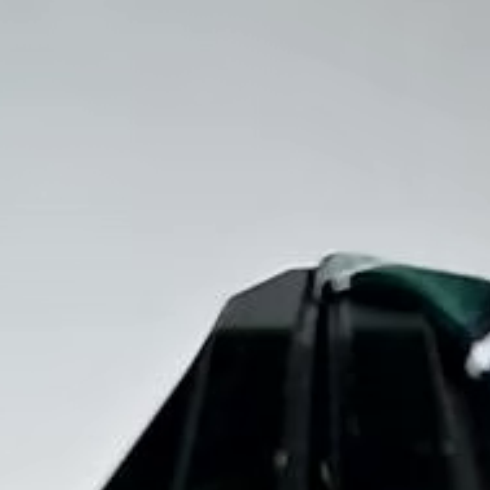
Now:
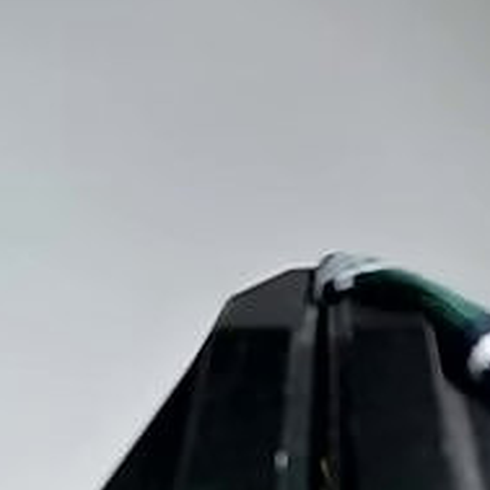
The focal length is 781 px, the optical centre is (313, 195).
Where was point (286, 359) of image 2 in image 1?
on the gripper
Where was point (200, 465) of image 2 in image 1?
on the gripper
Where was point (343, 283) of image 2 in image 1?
on the gripper
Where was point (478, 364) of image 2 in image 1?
on the gripper
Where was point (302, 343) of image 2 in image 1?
on the gripper
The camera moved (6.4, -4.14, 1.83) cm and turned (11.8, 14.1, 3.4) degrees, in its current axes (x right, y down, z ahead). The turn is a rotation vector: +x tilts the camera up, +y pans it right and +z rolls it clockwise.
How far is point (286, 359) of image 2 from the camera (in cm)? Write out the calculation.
Same point in image 1: it moves with the camera, so can't triangulate
Depth by eye: about 7.2 cm
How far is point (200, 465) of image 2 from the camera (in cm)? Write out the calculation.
Same point in image 1: it moves with the camera, so can't triangulate
Depth by eye: about 6.3 cm
